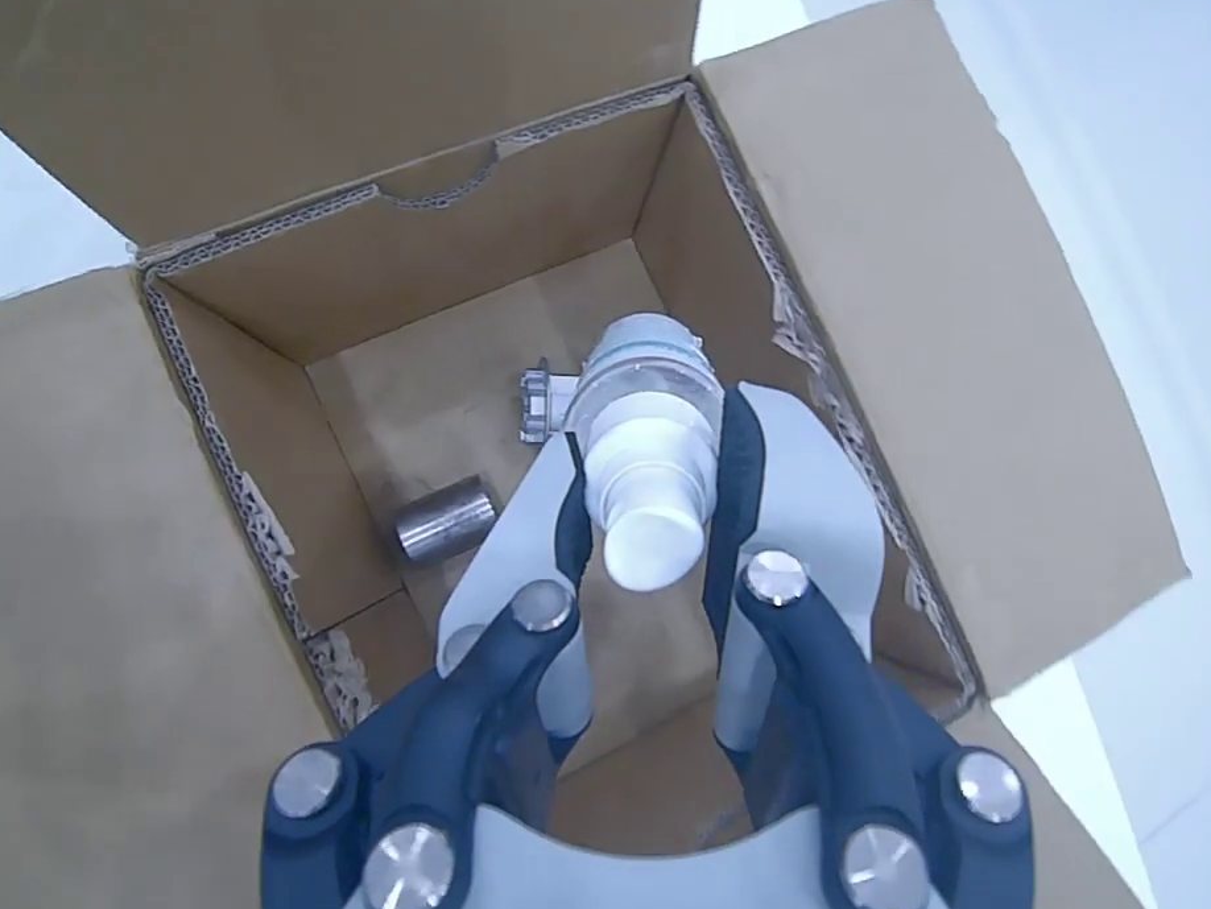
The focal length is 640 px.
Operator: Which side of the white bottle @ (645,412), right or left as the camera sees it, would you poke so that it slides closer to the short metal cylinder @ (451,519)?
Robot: Right
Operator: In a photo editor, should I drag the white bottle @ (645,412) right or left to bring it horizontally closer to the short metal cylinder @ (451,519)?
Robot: Left
